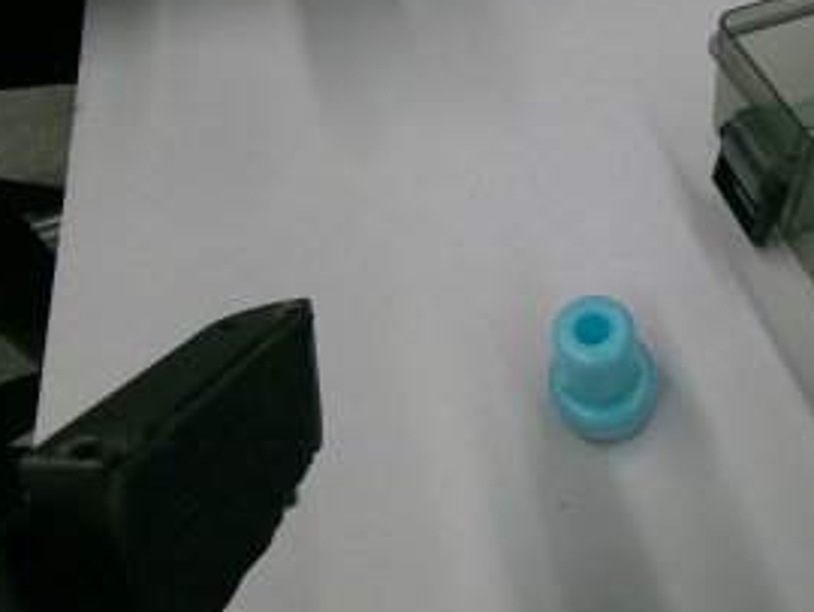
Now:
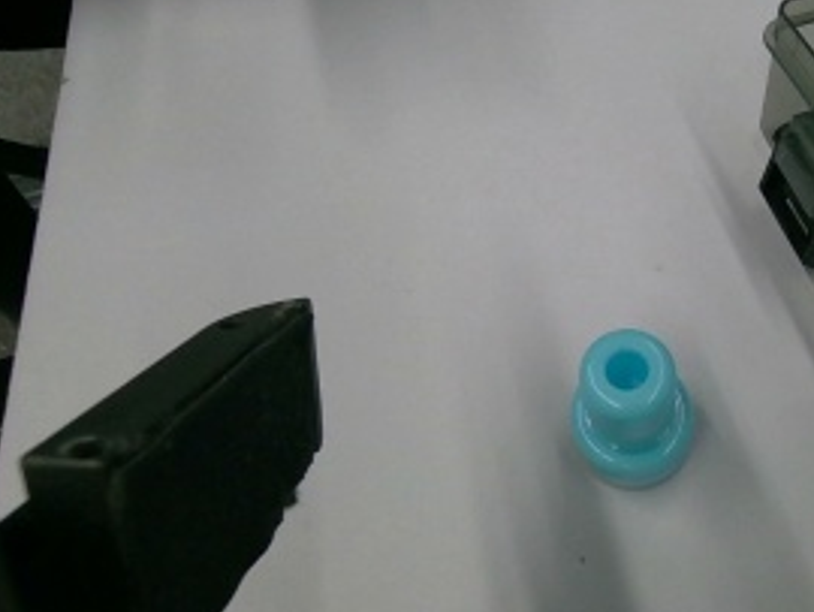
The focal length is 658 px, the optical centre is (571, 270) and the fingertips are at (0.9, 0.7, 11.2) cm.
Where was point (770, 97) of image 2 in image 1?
[718, 99]
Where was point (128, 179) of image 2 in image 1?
[140, 194]
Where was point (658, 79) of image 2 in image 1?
[621, 88]
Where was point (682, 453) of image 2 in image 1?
[649, 408]
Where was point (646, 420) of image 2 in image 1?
[612, 372]
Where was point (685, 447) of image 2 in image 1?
[651, 403]
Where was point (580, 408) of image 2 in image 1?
[555, 370]
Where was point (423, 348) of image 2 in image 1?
[416, 333]
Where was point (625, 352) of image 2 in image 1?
[590, 314]
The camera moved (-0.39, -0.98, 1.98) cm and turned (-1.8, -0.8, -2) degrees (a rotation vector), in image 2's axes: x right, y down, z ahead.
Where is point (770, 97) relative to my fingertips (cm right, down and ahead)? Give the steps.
In image 1: (718, 99)
Lens distortion: small
Corrected for the turn = (718, 99) rotated by (1.8, 0.8, 2) degrees = (735, 82)
Disparity in x = 735 - 770 = -35 px
Pixels from centre = 735 - 571 = 164 px
Depth = (focal length · move right - pixels from centre · move ahead) / disparity = (658 · (-0.39) - 164 · 1.98) / (-35) = (-256.62 - 324.72) / (-35) = -581.34 / (-35) = 16.6 cm
Right of the camera = (x - centre x) · depth / focal length = (770 - 571) · 16.6 / 658 = 5.0 cm
Down from the camera = (y - centre y) · depth / focal length = (97 - 270) · 16.6 / 658 = -4.4 cm
Offset = (right, down, depth) - fingertips = (5.0, -4.4, 16.6) - (0.9, 0.7, 11.2) = (4.1, -5.1, 5.4) cm
Would closing now pinch that exact spot? no
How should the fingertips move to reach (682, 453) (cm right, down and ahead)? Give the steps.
In image 1: (649, 408)
Lens distortion: small
Corrected for the turn = (649, 408) rotated by (1.8, 0.8, 2) degrees = (653, 390)
Disparity in y = 390 - 453 = -63 px
Pixels from centre = 390 - 270 = 120 px
Depth = (focal length · move down - pixels from centre · move ahead) / disparity = (658 · (-0.98) - 120 · 1.98) / (-63) = (-644.84 - 237.6) / (-63) = -882.44 / (-63) = 14.0 cm
Right of the camera = (x - centre x) · depth / focal length = (682 - 571) · 14.0 / 658 = 2.4 cm
Down from the camera = (y - centre y) · depth / focal length = (453 - 270) · 14.0 / 658 = 3.9 cm
Offset = (right, down, depth) - fingertips = (2.4, 3.9, 14.0) - (0.9, 0.7, 11.2) = (1.5, 3.2, 2.8) cm
Would closing now pinch that exact spot? no
